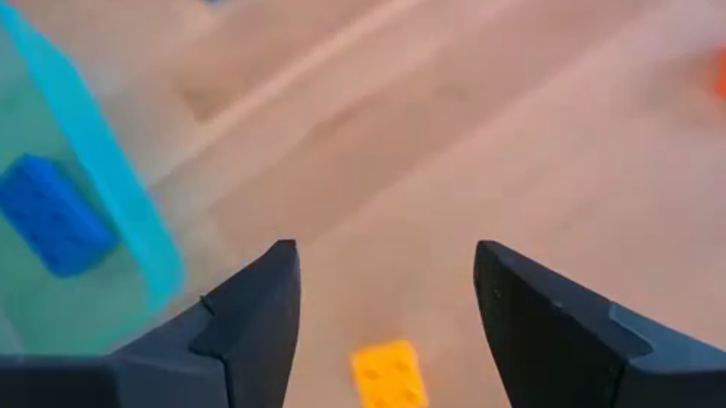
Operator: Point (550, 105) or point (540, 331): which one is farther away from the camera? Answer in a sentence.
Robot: Of point (550, 105) and point (540, 331), the one sitting further away is point (550, 105).
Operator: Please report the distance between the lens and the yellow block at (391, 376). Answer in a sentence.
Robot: The distance from the camera to the yellow block at (391, 376) is 10.3 inches.
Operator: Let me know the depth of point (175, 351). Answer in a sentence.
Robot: Looking through the camera, point (175, 351) is about 2.4 inches away.
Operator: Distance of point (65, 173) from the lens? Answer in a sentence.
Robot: The depth of point (65, 173) is 10.9 inches.
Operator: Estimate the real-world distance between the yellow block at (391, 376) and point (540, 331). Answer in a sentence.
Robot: From the yellow block at (391, 376) to point (540, 331) it is 7.8 inches.
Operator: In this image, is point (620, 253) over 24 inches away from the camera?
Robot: no
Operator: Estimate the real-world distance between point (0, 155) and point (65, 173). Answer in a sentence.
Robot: The 3D distance between point (0, 155) and point (65, 173) comes to 1.7 inches.
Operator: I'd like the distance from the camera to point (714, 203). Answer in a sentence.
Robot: Point (714, 203) has a depth from the camera of 11.4 inches.
